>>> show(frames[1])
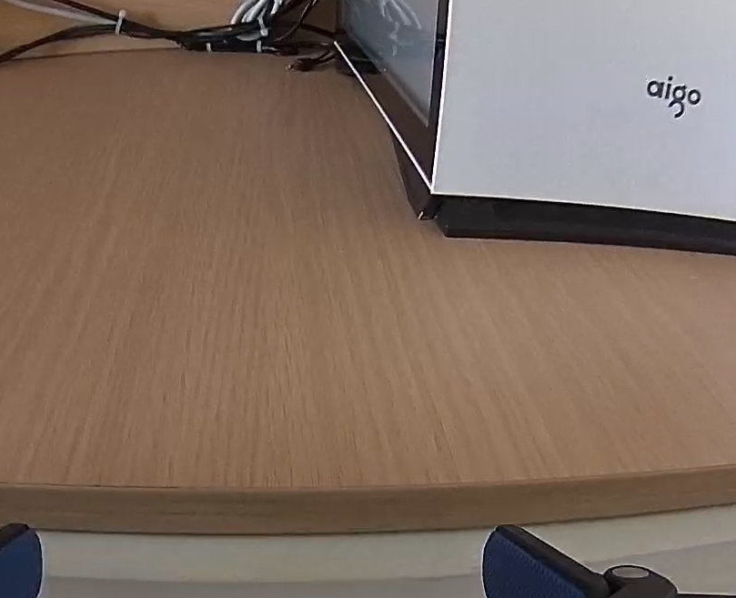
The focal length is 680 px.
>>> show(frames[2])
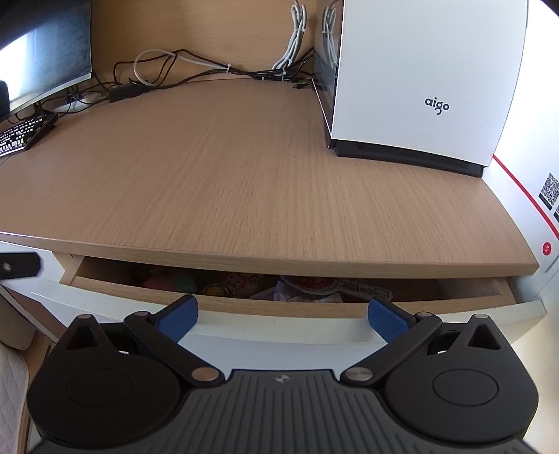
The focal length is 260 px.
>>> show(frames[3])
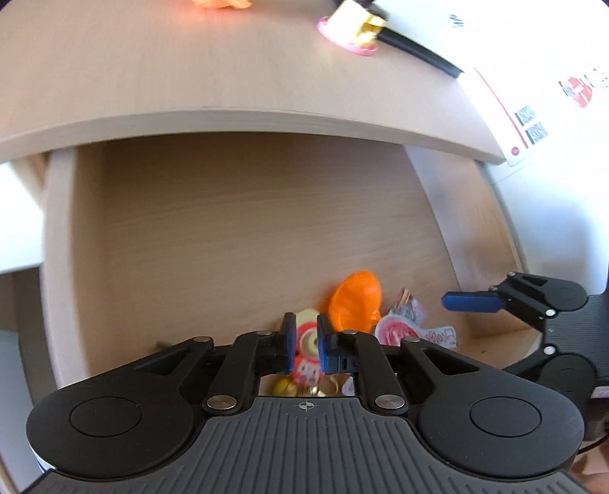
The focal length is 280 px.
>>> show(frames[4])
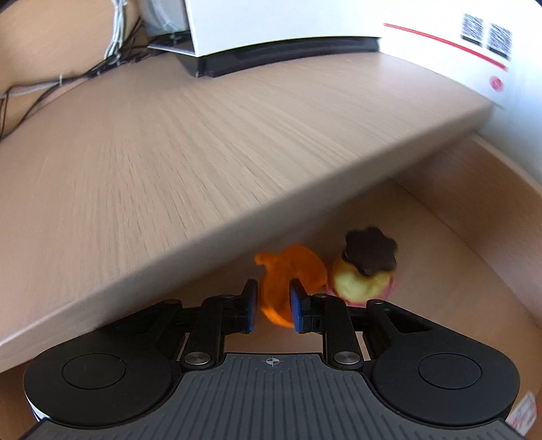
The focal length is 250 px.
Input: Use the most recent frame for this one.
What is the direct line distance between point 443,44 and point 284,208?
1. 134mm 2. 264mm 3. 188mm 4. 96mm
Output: 3
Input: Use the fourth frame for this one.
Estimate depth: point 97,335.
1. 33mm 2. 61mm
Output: 2
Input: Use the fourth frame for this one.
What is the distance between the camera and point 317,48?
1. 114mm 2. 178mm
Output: 2
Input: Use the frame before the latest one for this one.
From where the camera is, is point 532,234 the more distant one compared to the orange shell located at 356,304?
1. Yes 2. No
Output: 1
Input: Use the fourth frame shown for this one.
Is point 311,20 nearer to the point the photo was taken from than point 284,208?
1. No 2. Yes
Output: 1
